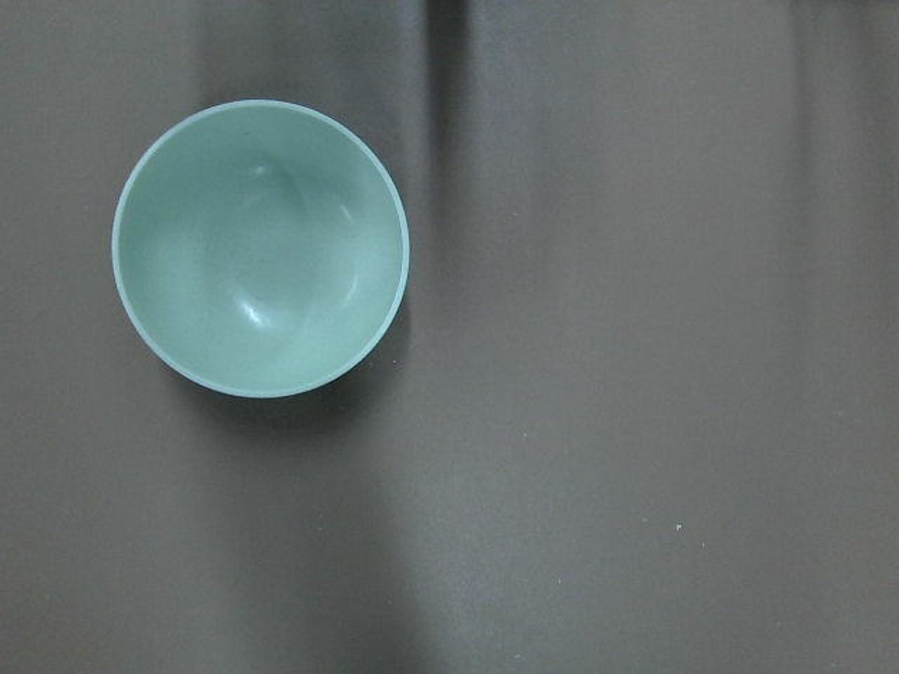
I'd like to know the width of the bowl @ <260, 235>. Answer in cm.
~13.4 cm
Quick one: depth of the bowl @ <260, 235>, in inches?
~13.8 in
